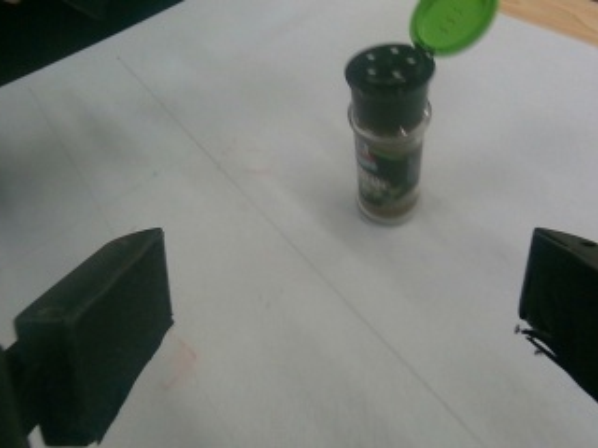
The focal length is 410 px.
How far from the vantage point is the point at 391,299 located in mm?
231

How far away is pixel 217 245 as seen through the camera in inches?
10.76

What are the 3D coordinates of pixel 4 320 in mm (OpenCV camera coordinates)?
(-192, 63, 267)

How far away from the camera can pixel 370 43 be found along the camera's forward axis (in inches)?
14.82

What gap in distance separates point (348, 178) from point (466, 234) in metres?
0.088

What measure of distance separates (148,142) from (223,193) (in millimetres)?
99

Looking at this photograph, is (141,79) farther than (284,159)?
Yes

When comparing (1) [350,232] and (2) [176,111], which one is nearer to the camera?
(1) [350,232]

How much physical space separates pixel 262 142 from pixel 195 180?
60 millimetres

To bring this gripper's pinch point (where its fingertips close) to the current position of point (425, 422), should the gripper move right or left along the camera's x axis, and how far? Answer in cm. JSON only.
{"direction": "right", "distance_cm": 4.9}

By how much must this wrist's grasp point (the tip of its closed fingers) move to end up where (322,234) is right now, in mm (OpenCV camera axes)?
(4, 0, 152)

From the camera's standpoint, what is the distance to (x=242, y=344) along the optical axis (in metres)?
0.231

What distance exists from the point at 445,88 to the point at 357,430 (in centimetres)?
26.2

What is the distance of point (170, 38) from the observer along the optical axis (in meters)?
0.442

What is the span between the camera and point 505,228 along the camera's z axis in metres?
0.245

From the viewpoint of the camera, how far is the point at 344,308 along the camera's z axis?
0.762 ft

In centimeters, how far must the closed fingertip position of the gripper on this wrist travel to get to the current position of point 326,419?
12.7

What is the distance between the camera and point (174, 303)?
253mm

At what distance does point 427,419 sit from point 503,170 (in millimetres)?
169

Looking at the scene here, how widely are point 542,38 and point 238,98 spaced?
268 millimetres

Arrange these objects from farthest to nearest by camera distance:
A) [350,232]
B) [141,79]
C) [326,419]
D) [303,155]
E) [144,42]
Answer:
[144,42] → [141,79] → [303,155] → [350,232] → [326,419]

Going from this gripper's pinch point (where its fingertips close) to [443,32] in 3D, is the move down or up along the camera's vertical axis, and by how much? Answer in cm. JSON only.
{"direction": "up", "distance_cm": 9.7}

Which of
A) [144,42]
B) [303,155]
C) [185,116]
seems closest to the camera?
[303,155]

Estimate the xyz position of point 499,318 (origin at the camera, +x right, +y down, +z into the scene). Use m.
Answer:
(0.108, 0.051, 0.215)

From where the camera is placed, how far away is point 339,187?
0.285 meters

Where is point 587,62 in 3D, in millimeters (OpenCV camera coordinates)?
(230, -129, 316)

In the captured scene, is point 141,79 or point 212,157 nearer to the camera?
point 212,157
